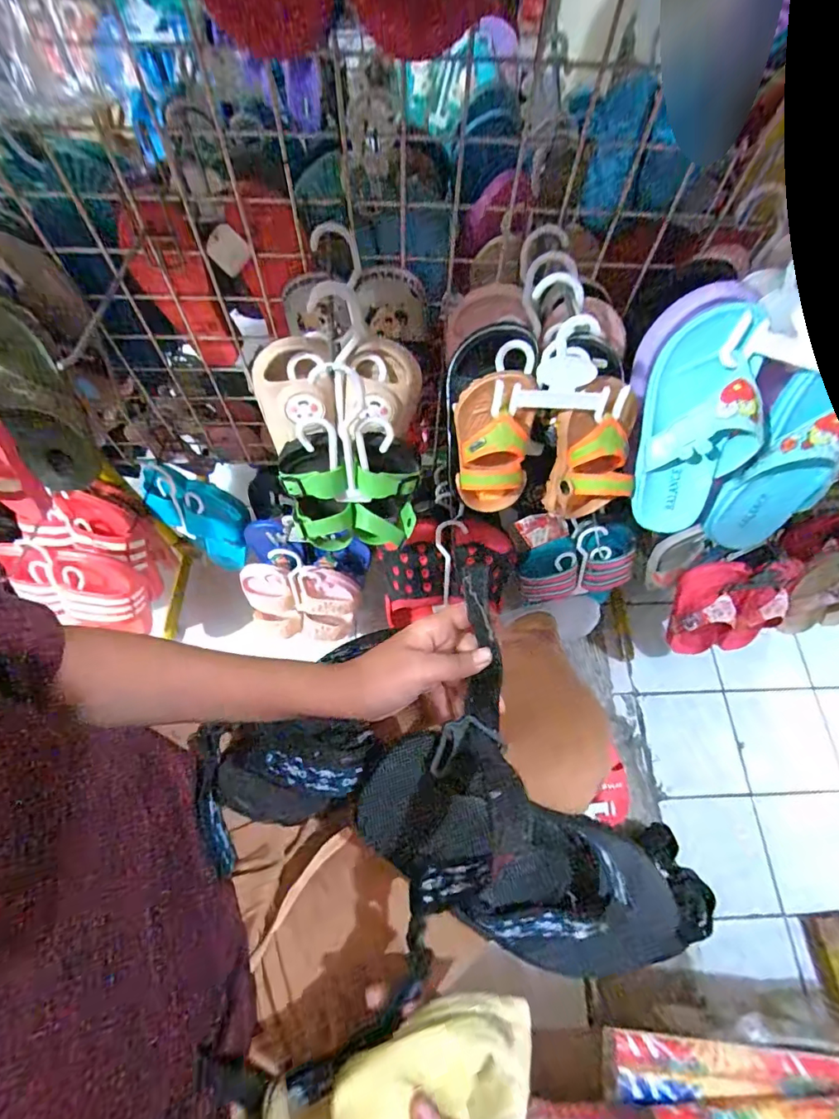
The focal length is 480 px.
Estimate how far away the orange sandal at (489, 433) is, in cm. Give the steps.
Edge pixels: (492, 373), (496, 512)
Physical size ≈ 13.0 cm
Apparent size = √((496 − 492)² + (512 − 373)²) = 139 px
Distance = focal length × physical size ÷ apparent size = 480 × 13.0 ÷ 139 = 44.9 cm
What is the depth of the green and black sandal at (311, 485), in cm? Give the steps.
Edge pixels: (298, 441), (335, 551)
Physical size ≈ 12.5 cm
Apparent size = √((335 − 298)² + (551 − 441)²) = 116 px
Distance = focal length × physical size ÷ apparent size = 480 × 12.5 ÷ 116 = 51.7 cm
